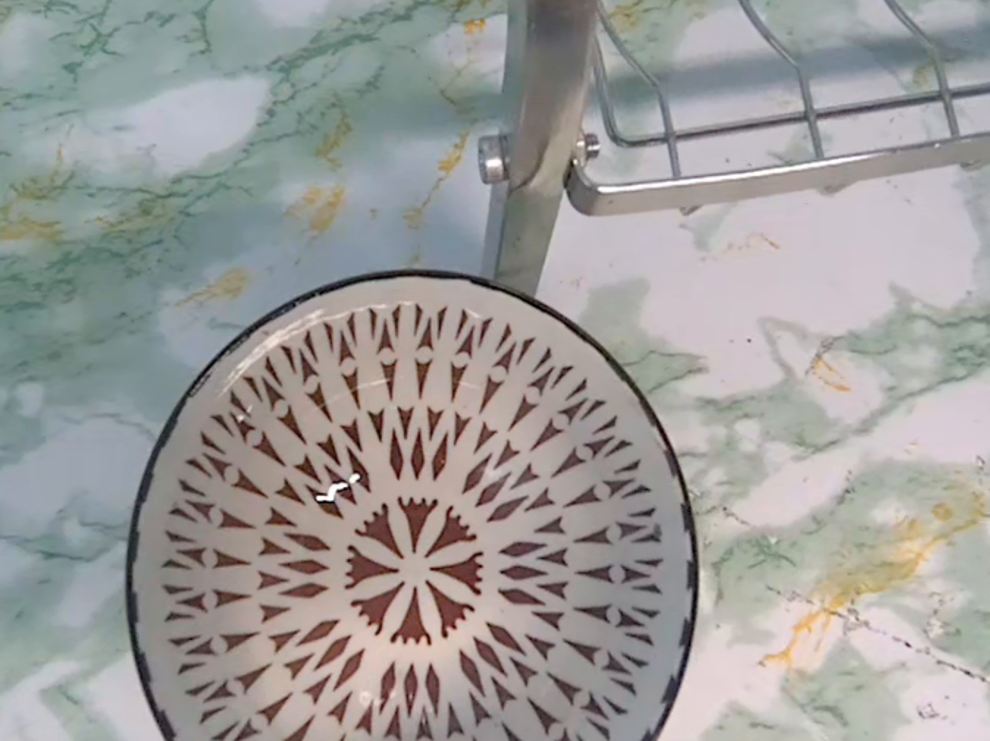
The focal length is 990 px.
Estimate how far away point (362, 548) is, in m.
0.244
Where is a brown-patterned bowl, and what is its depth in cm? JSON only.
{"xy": [409, 523], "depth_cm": 24.6}
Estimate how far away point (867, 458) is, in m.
0.270
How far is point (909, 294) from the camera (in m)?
0.280
